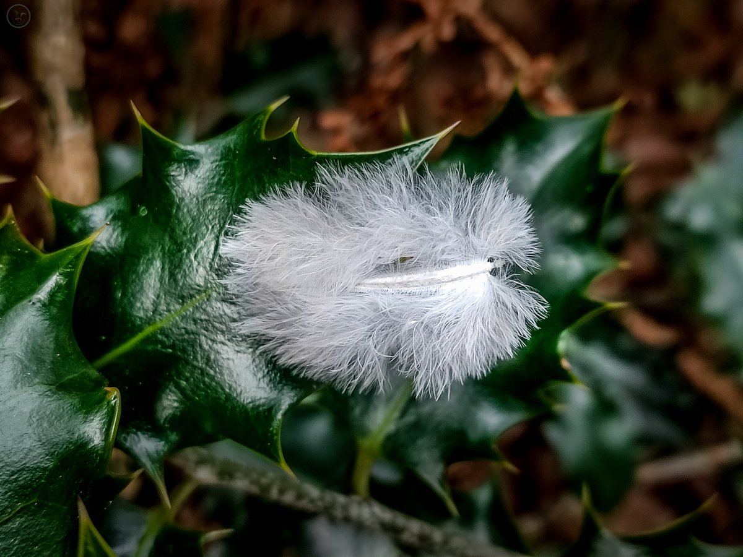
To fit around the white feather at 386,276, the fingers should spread 2.8 cm.
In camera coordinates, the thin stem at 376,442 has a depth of 11.6 cm.
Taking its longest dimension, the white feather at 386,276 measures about 4.0 cm.
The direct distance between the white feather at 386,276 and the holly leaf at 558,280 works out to 2.2 cm.
